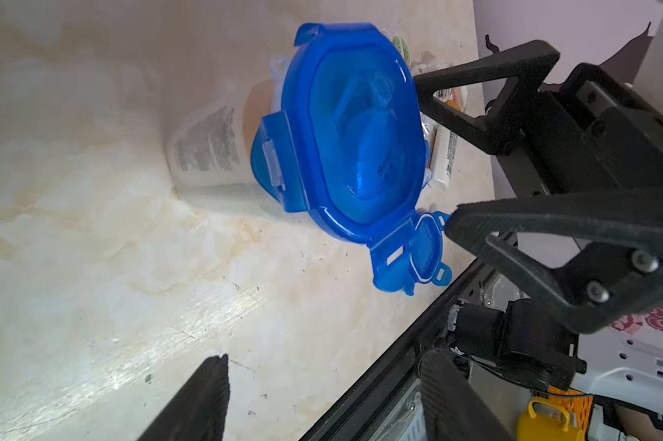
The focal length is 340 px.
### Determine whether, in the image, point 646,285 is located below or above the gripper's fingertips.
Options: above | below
above

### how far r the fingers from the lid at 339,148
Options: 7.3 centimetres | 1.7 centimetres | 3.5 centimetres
7.3 centimetres

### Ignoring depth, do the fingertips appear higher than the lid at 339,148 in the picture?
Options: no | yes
no

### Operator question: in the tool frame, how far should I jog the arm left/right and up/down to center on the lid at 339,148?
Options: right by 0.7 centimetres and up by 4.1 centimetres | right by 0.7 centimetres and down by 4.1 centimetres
right by 0.7 centimetres and up by 4.1 centimetres

